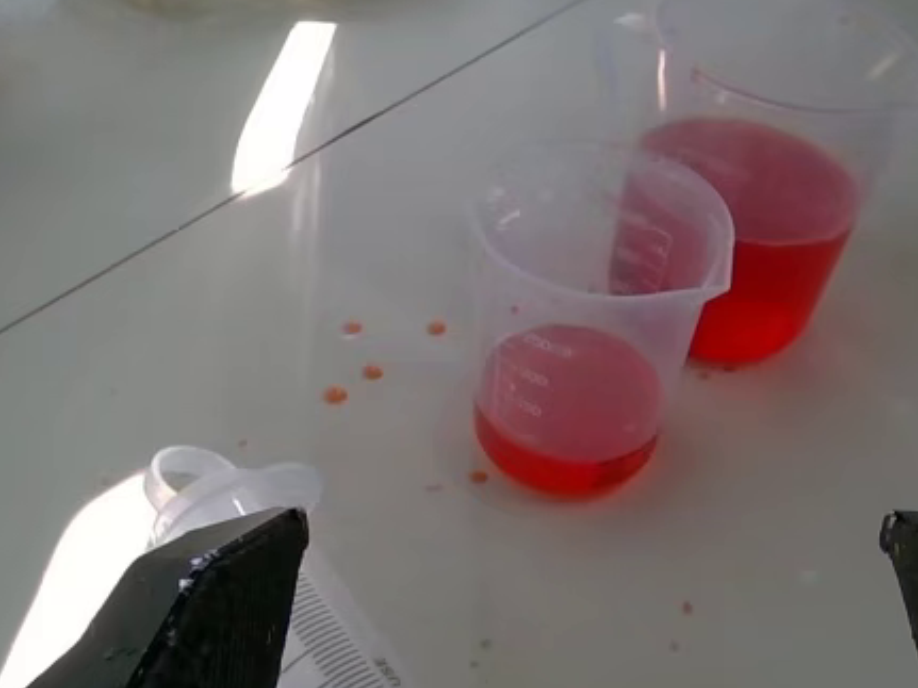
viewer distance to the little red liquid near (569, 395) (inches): 9.9
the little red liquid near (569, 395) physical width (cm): 5.9
